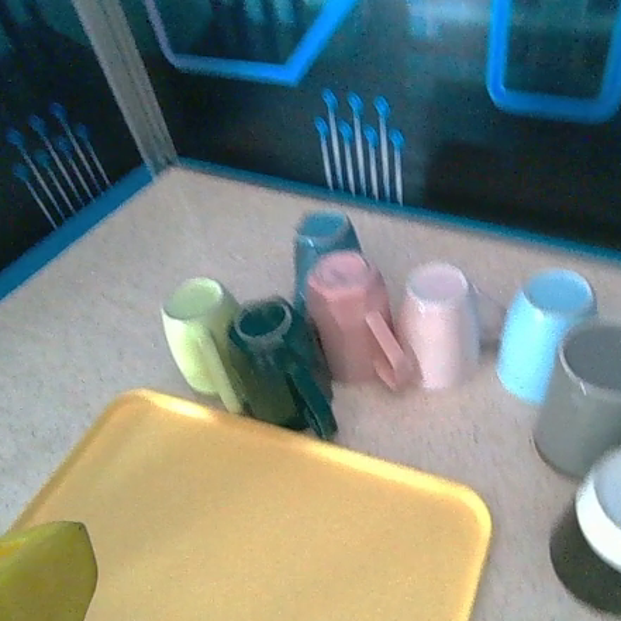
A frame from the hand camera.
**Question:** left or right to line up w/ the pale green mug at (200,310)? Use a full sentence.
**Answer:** Relative to the gripper, the pale green mug at (200,310) is on the left.

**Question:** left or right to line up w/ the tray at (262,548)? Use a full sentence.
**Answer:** Relative to the gripper, the tray at (262,548) is on the left.

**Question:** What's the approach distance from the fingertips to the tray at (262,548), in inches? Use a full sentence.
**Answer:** Only counting the approach direction, the tray at (262,548) is forward of the fingertip plane by 9.9 inches.

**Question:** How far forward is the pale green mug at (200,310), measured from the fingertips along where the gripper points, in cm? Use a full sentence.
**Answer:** For the fingertips to be even with the pale green mug at (200,310), the arm must advance 38.0 centimeters.

